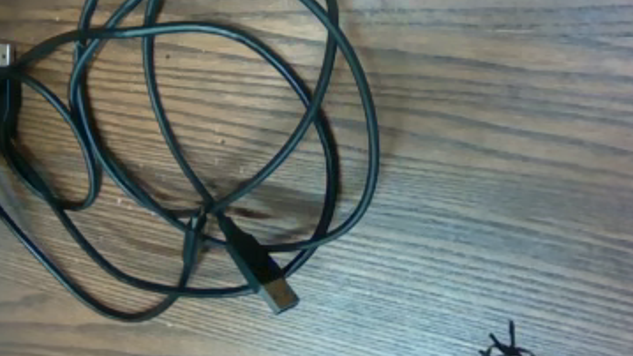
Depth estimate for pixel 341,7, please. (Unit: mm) 228 millimetres
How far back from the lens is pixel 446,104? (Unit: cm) 23.0 centimetres
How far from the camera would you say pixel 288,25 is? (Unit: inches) 9.3 inches
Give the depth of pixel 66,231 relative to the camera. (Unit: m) 0.301 metres
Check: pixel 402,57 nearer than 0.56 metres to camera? yes
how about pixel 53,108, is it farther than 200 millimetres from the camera yes
